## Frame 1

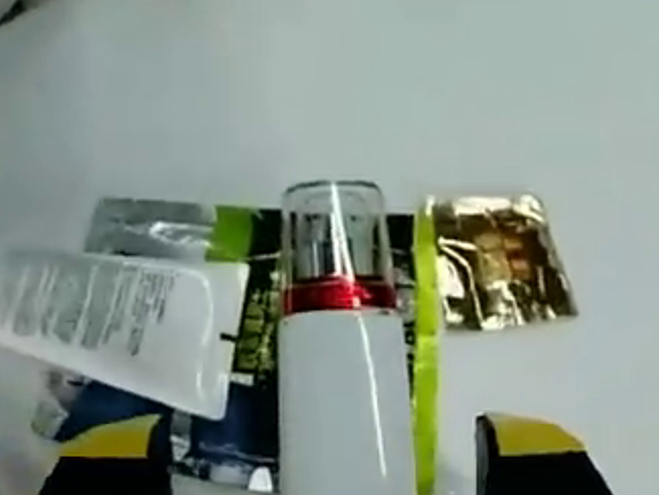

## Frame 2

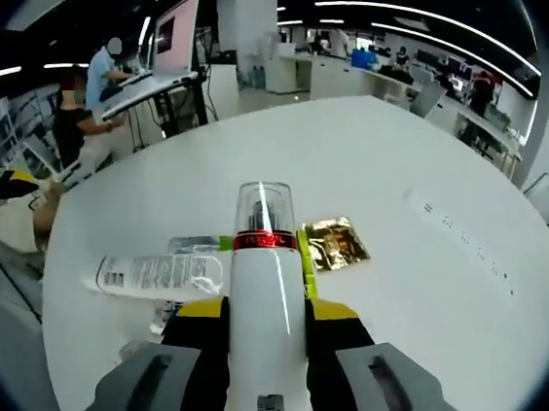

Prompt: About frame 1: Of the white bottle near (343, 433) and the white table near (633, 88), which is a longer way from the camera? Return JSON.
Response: {"result": "white table"}

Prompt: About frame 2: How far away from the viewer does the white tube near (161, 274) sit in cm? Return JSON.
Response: {"result_cm": 17.0}

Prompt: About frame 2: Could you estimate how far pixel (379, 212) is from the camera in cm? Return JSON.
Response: {"result_cm": 25.9}

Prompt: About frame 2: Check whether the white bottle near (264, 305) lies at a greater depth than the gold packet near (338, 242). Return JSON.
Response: {"result": false}

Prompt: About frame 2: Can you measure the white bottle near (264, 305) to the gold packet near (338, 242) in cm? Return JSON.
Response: {"result_cm": 15.4}

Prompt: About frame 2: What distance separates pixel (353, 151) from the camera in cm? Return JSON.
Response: {"result_cm": 37.8}

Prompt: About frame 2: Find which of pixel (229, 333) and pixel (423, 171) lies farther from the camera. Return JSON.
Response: {"result": "pixel (423, 171)"}

